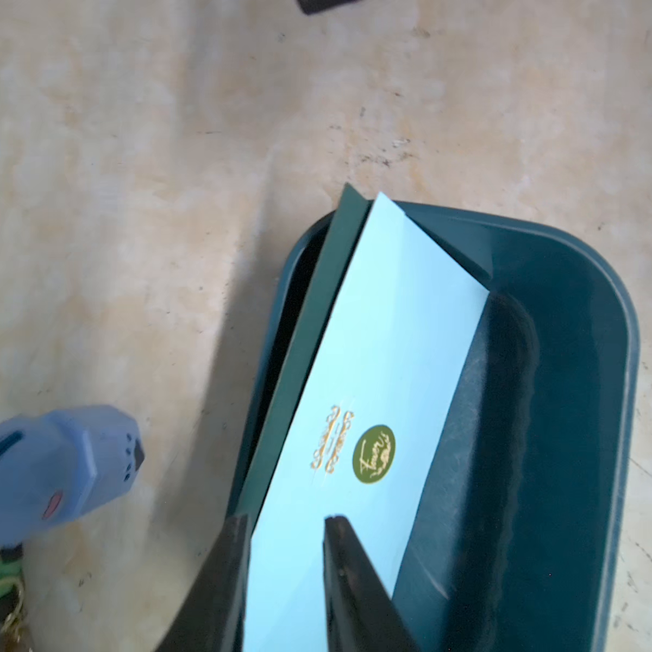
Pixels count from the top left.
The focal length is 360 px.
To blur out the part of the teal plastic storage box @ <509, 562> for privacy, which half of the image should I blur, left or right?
right
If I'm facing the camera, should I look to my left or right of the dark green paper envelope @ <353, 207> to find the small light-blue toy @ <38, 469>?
right
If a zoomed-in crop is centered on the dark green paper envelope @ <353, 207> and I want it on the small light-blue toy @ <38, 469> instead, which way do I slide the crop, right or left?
left
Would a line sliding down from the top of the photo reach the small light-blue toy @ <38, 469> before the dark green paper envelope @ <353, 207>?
no
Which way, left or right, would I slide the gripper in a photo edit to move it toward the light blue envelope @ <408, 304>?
right
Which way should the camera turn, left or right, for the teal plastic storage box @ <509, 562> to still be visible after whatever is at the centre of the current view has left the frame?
right
